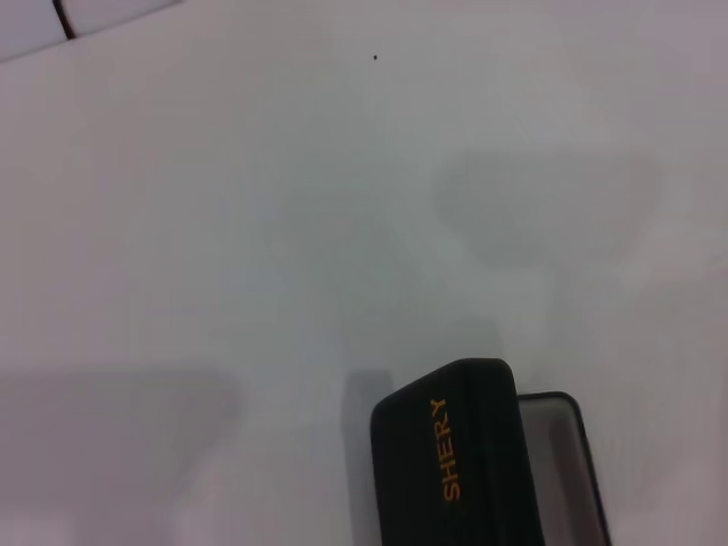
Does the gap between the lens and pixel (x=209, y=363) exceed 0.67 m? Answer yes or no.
No.

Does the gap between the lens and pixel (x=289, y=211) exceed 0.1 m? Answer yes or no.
Yes.

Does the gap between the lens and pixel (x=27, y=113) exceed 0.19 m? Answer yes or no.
Yes.

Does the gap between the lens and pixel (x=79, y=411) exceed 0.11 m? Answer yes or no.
Yes.

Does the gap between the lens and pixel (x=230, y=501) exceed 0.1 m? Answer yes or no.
Yes.

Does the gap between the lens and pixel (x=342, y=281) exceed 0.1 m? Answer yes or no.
Yes.

